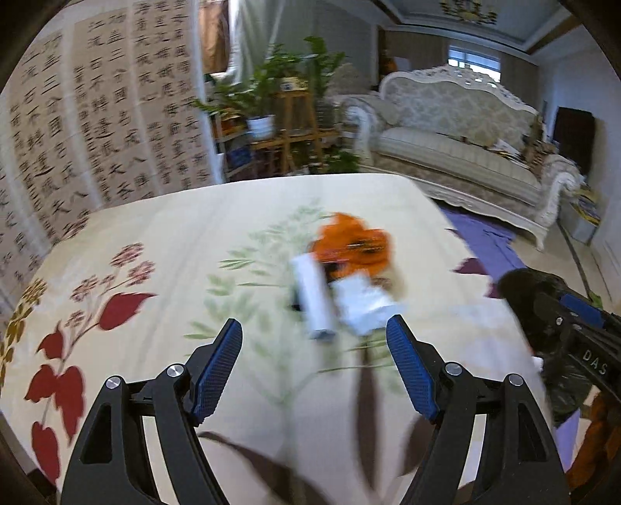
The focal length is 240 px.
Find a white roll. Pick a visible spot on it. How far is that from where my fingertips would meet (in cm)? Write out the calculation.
Where the fingertips would meet: at (313, 323), depth ~ 13.1 cm
White roll: at (315, 302), depth ~ 17.1 cm
Forward = object depth - fingertip depth = 17.1 - 13.1 = 4.0 cm
Right of the fingertips ~ 0.2 cm
Down from the fingertips ~ -0.5 cm
Straight-line distance = sqrt(forward**2 + right**2 + down**2) = sqrt(4.0**2 + 0.2**2 + (-0.5)**2) = 4.0 cm
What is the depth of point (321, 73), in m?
1.10
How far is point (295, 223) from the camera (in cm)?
29.4
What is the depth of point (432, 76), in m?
1.50
